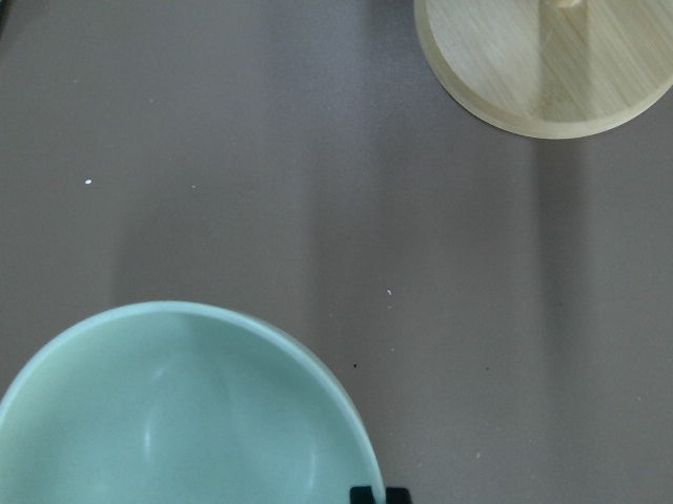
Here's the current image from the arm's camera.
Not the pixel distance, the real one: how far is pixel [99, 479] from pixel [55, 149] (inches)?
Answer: They're about 7.4 in apart.
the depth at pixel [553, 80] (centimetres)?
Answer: Its depth is about 25.8 cm.
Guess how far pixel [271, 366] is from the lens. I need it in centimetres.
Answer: About 18.6 cm.
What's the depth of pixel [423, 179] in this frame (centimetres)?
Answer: I'd estimate 26.5 cm.
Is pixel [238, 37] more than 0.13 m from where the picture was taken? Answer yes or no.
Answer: Yes
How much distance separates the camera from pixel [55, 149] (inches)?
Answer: 11.0 in.
